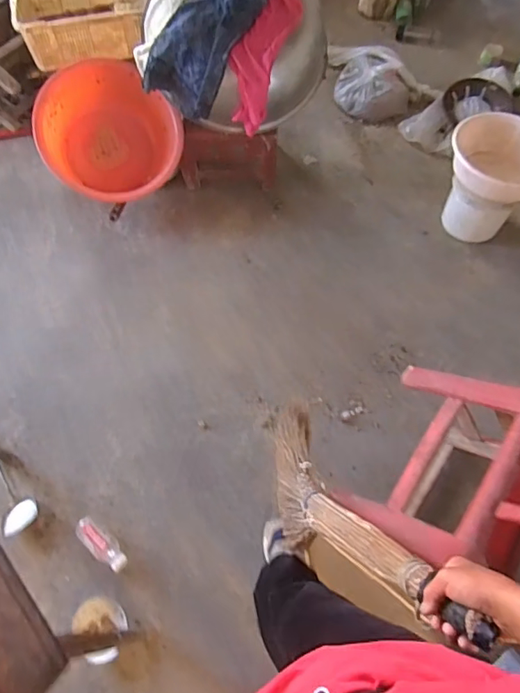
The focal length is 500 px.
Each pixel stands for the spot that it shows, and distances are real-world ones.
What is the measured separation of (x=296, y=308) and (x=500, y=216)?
0.659m

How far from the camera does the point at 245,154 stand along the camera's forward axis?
1.589 m

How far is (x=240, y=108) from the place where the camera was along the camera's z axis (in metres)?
1.420

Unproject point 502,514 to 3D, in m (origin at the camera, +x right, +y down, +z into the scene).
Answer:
(0.416, 0.289, 0.912)

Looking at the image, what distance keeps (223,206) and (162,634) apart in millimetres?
1288

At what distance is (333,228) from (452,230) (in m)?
0.373

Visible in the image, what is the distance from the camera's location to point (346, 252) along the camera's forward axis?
5.410 ft

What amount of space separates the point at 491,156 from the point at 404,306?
565 millimetres

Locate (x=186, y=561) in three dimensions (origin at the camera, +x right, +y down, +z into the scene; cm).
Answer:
(-18.6, 53.1, 125.1)

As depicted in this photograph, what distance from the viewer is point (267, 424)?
1389mm

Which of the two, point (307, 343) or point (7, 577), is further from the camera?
point (307, 343)

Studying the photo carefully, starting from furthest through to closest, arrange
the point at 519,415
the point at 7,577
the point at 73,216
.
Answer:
the point at 73,216 > the point at 519,415 > the point at 7,577

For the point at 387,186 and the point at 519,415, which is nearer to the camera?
the point at 519,415

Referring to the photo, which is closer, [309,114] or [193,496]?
[193,496]

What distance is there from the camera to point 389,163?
1.803 meters

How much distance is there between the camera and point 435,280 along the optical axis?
156.3cm

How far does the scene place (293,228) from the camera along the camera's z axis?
1.711 m

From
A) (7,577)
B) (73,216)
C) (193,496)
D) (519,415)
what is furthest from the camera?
(73,216)

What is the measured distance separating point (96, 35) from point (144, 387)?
1098 mm

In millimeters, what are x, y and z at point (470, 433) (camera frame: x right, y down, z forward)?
(512, 211, 1278)

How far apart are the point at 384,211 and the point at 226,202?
1.776ft

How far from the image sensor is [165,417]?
141.1cm

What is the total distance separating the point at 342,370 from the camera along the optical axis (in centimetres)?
148.3
